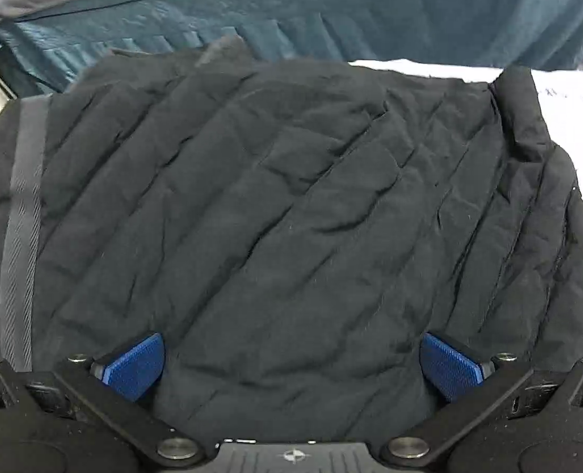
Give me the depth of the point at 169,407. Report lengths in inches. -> 4.3 inches
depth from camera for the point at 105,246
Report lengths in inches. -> 5.8 inches
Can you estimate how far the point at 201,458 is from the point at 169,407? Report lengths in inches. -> 2.4 inches
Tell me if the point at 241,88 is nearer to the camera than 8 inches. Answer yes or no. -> yes
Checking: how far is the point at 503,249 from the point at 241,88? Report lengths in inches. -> 4.9 inches
